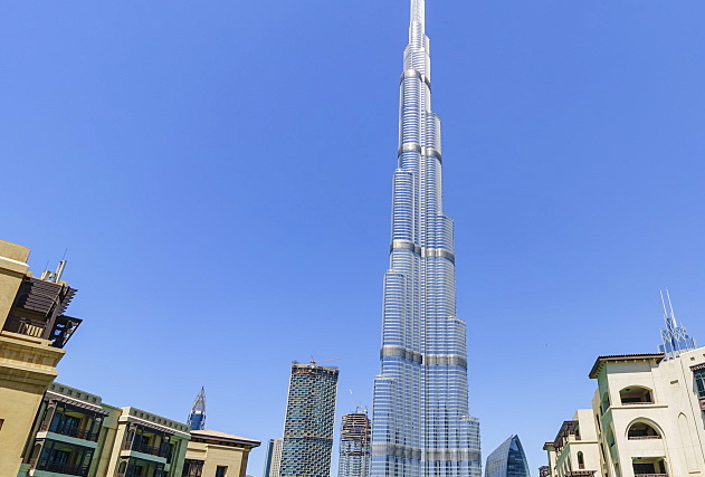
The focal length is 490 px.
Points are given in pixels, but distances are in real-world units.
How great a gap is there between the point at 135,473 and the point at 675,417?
42415 mm

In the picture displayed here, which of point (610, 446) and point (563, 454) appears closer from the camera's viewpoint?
point (610, 446)

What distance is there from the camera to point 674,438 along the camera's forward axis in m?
32.1

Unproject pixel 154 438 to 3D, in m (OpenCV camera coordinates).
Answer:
(-16.22, 17.18, 43.41)

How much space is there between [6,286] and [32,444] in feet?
72.9

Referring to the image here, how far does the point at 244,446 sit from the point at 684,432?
48.2m

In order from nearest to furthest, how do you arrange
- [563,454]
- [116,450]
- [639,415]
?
[639,415]
[116,450]
[563,454]

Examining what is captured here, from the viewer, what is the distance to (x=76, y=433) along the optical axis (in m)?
37.5

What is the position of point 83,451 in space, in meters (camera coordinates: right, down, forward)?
(-18.85, 15.60, 37.67)

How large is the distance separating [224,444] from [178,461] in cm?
1506

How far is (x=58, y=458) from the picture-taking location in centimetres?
3594

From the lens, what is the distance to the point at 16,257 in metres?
18.8

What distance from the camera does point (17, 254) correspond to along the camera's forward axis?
61.8ft

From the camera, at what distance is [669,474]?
31.1 m

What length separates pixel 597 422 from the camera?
43.6 metres

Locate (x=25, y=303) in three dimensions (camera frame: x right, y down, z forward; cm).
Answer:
(-1300, 286, 2248)

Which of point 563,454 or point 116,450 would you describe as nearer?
point 116,450

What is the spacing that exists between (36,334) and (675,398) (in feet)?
131

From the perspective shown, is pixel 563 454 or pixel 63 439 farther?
pixel 563 454

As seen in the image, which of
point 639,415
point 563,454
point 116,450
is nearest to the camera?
point 639,415

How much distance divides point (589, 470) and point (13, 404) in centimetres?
4395

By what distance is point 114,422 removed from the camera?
40326 millimetres

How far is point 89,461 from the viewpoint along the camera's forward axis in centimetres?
3797
